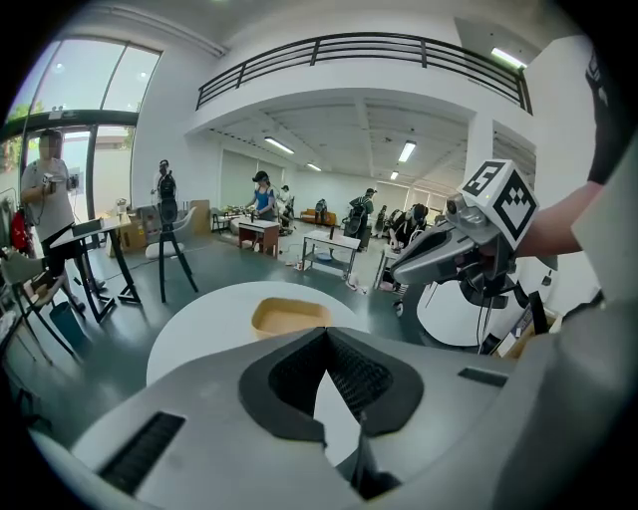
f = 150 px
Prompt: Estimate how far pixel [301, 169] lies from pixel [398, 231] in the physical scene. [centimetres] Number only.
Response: 444

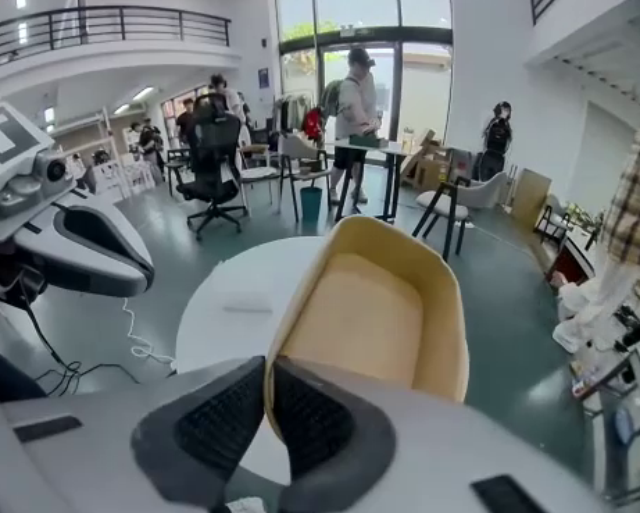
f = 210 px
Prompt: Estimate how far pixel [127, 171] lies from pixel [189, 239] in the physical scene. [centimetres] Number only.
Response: 316

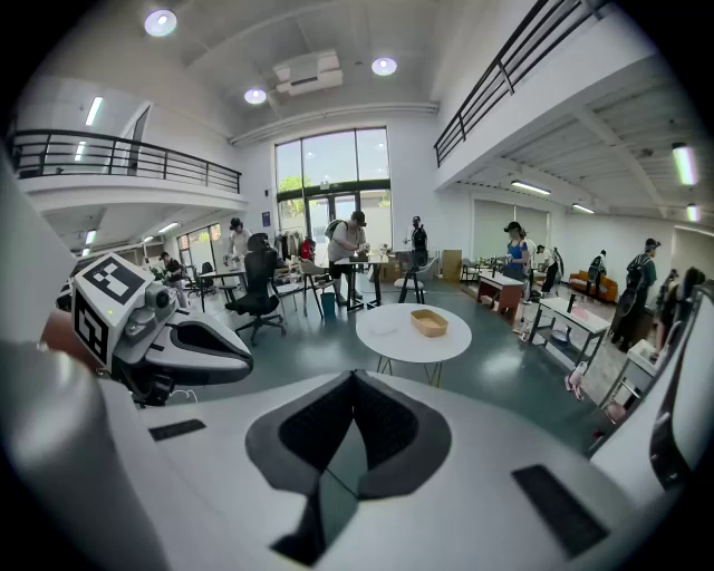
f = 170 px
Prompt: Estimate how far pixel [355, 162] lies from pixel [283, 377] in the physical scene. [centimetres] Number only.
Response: 538

